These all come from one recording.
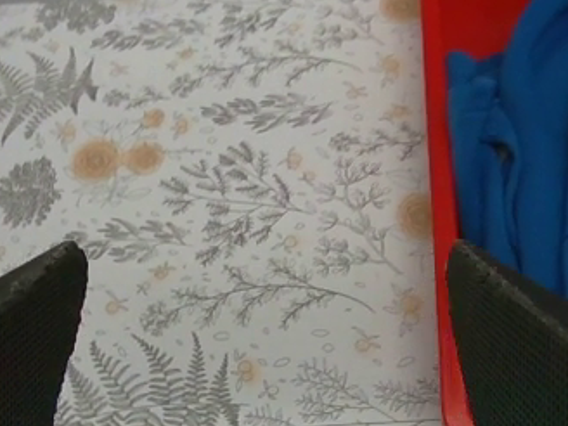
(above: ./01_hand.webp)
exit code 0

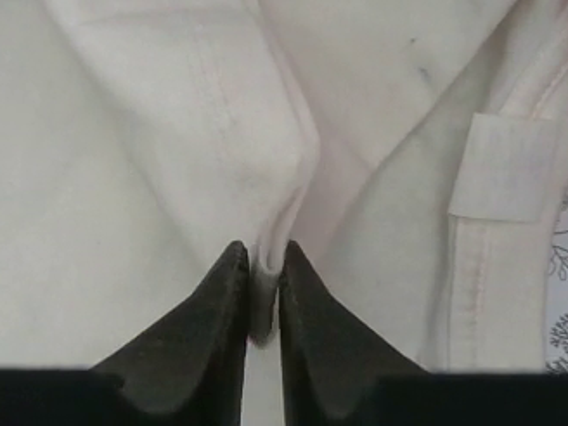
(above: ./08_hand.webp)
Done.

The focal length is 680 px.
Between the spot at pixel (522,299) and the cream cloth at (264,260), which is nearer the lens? cream cloth at (264,260)
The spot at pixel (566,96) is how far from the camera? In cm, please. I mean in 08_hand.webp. 20.7
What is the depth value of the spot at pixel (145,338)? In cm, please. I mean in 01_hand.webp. 47.1
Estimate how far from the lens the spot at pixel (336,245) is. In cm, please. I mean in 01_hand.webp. 48.4
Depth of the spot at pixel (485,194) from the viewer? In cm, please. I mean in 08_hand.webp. 21.2
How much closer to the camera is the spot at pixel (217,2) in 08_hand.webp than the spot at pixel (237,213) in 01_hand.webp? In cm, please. 30.2
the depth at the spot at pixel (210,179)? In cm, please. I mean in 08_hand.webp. 19.3
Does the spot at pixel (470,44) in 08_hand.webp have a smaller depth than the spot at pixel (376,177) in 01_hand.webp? Yes
